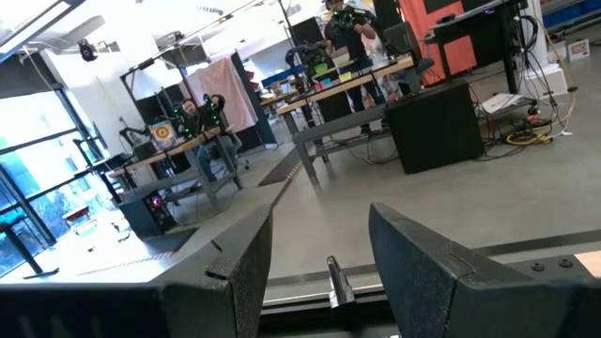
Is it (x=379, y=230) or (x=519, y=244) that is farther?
(x=519, y=244)

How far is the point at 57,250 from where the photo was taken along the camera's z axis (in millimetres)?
3869

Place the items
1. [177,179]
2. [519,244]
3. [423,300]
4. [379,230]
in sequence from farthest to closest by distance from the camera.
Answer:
[177,179] > [519,244] > [379,230] > [423,300]

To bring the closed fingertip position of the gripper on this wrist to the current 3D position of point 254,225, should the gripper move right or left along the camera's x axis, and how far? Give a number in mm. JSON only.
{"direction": "left", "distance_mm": 23}

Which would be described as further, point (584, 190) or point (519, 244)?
point (584, 190)

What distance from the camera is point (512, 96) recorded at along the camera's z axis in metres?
2.654

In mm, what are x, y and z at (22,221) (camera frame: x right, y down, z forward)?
(-3337, 636, 3626)

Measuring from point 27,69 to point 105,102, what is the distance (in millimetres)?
992

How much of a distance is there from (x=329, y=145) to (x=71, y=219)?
3444mm

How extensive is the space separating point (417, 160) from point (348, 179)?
671 mm

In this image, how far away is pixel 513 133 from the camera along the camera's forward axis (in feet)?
7.684

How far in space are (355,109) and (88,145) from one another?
11.974 ft

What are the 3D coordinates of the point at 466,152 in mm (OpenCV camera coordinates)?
(1252, -118, 2274)

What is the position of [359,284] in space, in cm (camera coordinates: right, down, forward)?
(30.5, 59.0, 155.1)

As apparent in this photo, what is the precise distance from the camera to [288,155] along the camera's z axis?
14.319 feet

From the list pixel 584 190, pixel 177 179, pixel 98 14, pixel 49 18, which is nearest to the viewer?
pixel 584 190

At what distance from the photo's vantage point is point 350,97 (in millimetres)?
2844

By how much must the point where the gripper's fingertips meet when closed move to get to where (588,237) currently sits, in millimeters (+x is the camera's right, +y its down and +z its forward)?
(1208, 272, 1163)

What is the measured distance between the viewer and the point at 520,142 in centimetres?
220.7

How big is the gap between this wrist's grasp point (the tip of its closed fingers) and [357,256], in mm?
1760

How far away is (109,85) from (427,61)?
4214mm

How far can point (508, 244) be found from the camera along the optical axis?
1401 millimetres

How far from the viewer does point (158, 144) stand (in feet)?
10.265

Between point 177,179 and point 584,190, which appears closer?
point 584,190

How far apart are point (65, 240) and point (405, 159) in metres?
4.306

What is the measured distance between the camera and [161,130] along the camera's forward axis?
310.3 cm

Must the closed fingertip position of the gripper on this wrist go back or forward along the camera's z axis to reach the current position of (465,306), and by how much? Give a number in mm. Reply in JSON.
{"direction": "back", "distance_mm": 53}
